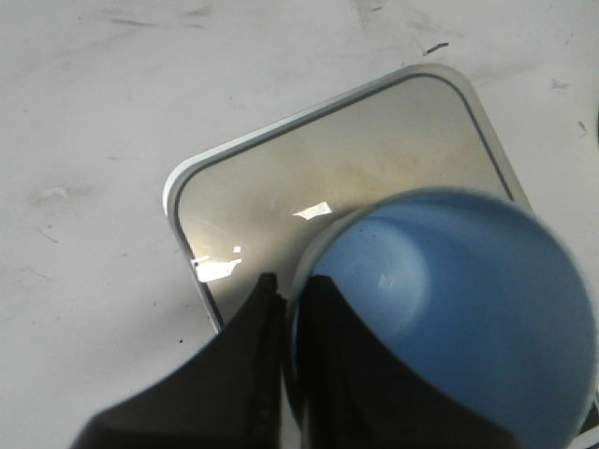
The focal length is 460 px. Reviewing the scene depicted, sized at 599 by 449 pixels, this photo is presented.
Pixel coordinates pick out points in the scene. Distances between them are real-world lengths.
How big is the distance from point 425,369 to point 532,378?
44 millimetres

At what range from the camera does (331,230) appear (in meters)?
0.190

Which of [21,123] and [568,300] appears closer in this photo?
[568,300]

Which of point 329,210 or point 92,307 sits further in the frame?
point 92,307

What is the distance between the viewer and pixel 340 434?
6.7 cm

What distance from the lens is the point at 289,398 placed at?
0.343 feet

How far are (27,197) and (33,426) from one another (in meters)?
0.105

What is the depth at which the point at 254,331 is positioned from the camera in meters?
0.090

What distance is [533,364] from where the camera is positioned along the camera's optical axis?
0.135 metres

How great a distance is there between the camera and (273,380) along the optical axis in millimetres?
75

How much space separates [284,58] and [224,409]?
0.199m

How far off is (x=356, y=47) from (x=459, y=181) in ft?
0.296

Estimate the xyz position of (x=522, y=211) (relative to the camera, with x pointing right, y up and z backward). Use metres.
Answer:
(0.067, -0.002, -0.140)

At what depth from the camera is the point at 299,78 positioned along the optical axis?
233mm

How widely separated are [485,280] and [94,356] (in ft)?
0.576

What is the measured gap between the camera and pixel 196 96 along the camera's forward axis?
0.228 meters

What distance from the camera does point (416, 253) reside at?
0.187 meters

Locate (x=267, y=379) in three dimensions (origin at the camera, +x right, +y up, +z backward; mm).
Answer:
(-5, -28, -74)

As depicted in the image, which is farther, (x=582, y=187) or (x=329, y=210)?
(x=582, y=187)

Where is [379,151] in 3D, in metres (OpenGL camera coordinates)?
(0.033, 0.022, -0.194)

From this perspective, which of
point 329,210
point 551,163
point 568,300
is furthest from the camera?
point 551,163

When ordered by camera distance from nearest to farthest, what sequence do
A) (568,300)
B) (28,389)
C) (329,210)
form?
(568,300) → (329,210) → (28,389)

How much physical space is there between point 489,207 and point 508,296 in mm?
30
